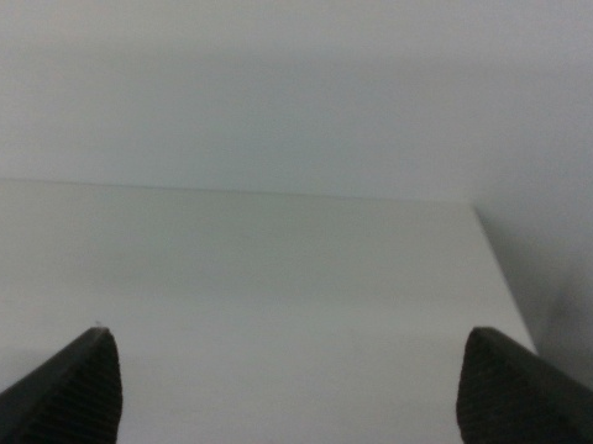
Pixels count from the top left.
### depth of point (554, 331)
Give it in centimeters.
Around 76.2 centimeters.

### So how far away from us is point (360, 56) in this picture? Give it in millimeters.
Estimated at 582 millimeters.

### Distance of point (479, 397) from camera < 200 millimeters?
yes

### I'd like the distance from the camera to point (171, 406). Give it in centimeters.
Approximately 39.7 centimeters.

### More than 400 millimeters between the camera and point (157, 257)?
yes

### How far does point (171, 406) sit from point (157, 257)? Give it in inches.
I'd say 7.5 inches.

